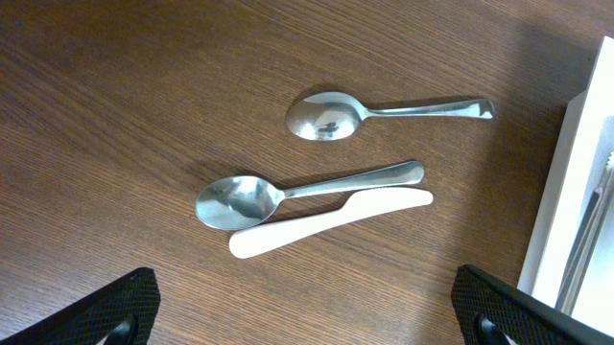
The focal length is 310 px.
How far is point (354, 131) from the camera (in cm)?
27.1
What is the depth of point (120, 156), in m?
0.249
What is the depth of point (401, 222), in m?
0.265
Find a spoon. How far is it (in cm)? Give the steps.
Position in the image: (324, 118)
Edges: (287, 116), (492, 116)
Span in the image = 492 − 287 = 205 px
Physical span ≈ 18.9 cm
Depth = focal length × physical span / span in the image = 310 × 18.9 / 205 = 28.6 cm
